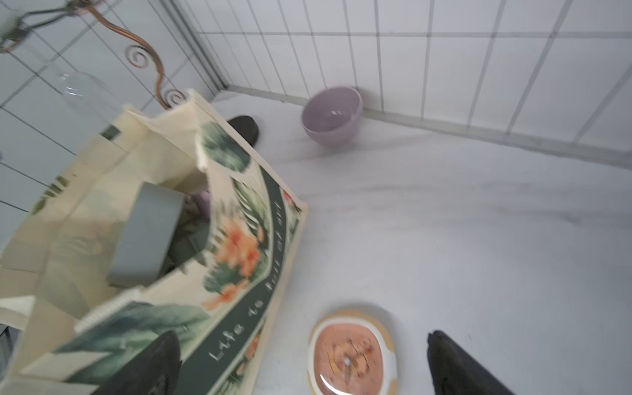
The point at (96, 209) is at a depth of 299 mm.
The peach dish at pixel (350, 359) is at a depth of 284 mm.
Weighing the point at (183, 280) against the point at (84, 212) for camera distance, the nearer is the point at (183, 280).
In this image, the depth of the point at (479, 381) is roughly 70 mm.
